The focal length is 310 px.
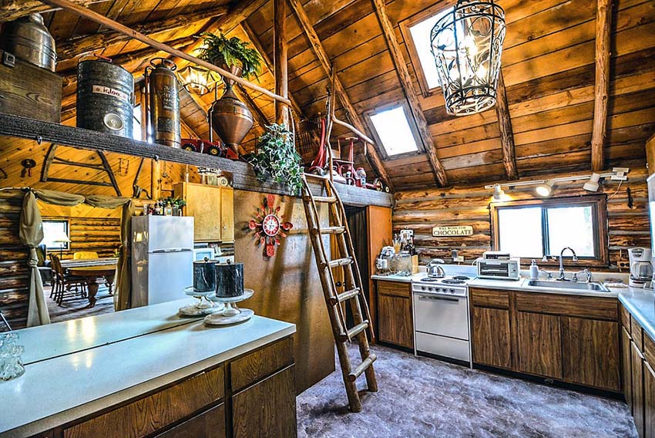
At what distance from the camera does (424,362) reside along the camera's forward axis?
3689 millimetres

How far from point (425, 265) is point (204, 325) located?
3.49 m

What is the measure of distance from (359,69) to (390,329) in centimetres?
328

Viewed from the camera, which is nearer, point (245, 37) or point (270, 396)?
point (270, 396)

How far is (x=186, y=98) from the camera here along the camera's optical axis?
5164 millimetres

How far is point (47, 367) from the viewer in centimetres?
135

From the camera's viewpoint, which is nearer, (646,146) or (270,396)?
(270,396)

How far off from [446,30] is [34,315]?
234cm

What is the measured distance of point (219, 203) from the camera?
2.29 meters

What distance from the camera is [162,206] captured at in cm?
172

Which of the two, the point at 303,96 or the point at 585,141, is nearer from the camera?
the point at 585,141

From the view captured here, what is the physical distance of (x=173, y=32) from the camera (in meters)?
3.27

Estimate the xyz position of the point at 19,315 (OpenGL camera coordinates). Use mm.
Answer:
(-1345, -419, -1364)

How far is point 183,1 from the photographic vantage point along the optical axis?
2.67 meters

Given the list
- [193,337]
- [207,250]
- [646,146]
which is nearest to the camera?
[193,337]

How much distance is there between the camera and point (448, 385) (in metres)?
3.15

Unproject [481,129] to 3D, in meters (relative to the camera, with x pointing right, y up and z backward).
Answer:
(1.78, 1.03, -3.61)

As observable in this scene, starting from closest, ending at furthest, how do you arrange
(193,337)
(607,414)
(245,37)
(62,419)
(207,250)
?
(62,419), (193,337), (207,250), (607,414), (245,37)

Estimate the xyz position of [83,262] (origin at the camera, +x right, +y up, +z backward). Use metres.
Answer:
(-1.16, -0.21, -1.48)

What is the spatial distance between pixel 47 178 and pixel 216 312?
1.14 meters

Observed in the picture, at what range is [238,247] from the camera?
251 centimetres

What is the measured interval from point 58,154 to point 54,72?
1.51 feet

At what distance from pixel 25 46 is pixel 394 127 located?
137 inches
